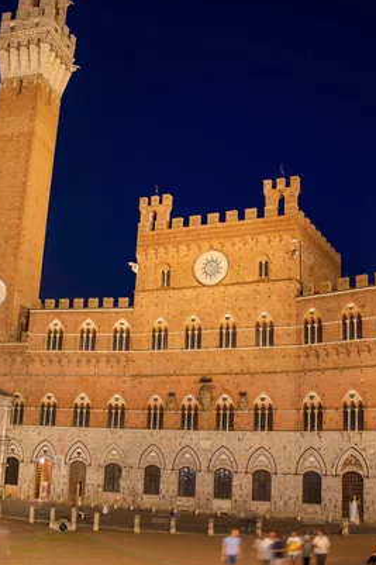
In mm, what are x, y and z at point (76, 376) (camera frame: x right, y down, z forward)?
(-7226, 6132, 45649)

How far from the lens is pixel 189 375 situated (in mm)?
42704

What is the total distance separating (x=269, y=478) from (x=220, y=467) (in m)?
3.03

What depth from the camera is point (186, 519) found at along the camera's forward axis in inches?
1448

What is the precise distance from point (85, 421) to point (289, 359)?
14.0 meters

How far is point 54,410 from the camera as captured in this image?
150 feet

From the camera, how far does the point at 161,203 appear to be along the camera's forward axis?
154ft

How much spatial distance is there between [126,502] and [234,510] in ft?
22.8

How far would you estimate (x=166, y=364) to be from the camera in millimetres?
43491

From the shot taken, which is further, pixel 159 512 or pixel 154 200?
pixel 154 200

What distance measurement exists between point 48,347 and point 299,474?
1851 centimetres

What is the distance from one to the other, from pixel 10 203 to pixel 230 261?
16675 mm

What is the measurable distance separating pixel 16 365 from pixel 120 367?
7494 mm

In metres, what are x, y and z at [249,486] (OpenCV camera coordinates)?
(3.48, 11.47, 39.42)

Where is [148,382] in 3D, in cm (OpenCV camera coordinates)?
(-245, 622, 4366)

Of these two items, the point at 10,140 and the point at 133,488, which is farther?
the point at 10,140

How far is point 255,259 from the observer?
42570mm

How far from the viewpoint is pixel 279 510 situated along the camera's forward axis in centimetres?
3826

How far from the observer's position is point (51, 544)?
24254 millimetres

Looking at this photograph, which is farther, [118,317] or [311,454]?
[118,317]

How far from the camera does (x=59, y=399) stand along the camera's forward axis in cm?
4569
